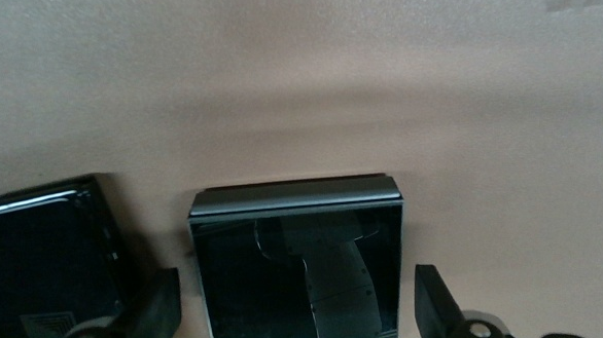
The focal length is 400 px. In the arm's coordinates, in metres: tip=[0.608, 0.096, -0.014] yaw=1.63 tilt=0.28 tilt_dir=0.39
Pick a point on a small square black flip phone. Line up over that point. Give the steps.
Small square black flip phone: at (295, 268)
Spot straight below the gripper: (299, 274)
Error right in the picture ≈ -0.001 m
Error up in the picture ≈ 0.019 m
Picture right, in the arm's axes = (cos(yaw), sin(yaw)) = (cos(1.63), sin(1.63)) = (-0.059, 0.998)
Picture up, in the arm's axes = (-sin(yaw), cos(yaw)) = (-0.998, -0.059)
Move = error right × picture right + error up × picture up = -0.001 × (-0.059, 0.998) + 0.019 × (-0.998, -0.059) = (-0.019, -0.002) m
Target = tip + move = (0.608, 0.096) + (-0.019, -0.002) = (0.589, 0.094) m
Distance to move = √((-0.019)² + (-0.002)²) = 0.019 m
Lined up before the move (within 0.02 m)? 0.019 < 0.02, so yes
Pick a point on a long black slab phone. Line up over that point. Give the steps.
Long black slab phone: at (49, 258)
Spot straight below the gripper: (299, 274)
Error right in the picture ≈ -0.084 m
Error up in the picture ≈ 0.027 m
Picture right, in the arm's axes = (cos(yaw), sin(yaw)) = (cos(1.63), sin(1.63)) = (-0.059, 0.998)
Picture up, in the arm's axes = (-sin(yaw), cos(yaw)) = (-0.998, -0.059)
Move = error right × picture right + error up × picture up = -0.084 × (-0.059, 0.998) + 0.027 × (-0.998, -0.059) = (-0.022, -0.085) m
Target = tip + move = (0.608, 0.096) + (-0.022, -0.085) = (0.586, 0.011) m
Distance to move = √((-0.022)² + (-0.085)²) = 0.088 m
Lined up before the move (within 0.02 m)? 0.088 ≥ 0.02, so no
